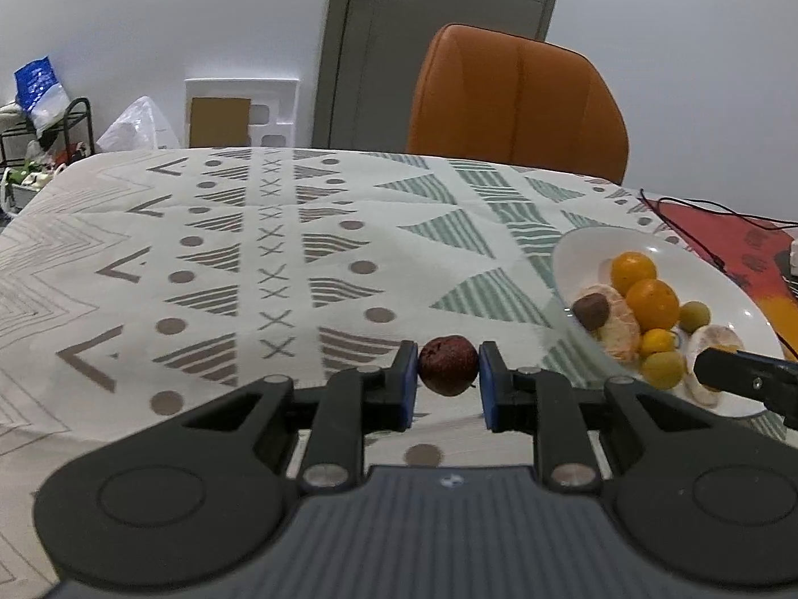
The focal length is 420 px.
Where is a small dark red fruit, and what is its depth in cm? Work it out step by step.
Pixel: (449, 363)
Endpoints: (448, 335), (448, 396)
Span in the image = 396 − 335 = 61 px
Actual span ≈ 2.1 cm
Depth = focal length × actual span ÷ span in the image = 420 × 2.1 ÷ 61 = 14.5 cm
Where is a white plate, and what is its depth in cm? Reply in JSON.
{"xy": [579, 252], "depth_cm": 31.1}
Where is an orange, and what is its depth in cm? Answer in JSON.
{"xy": [652, 301], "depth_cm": 26.8}
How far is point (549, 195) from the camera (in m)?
0.462
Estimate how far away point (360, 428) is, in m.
0.075
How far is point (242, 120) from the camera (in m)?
1.388
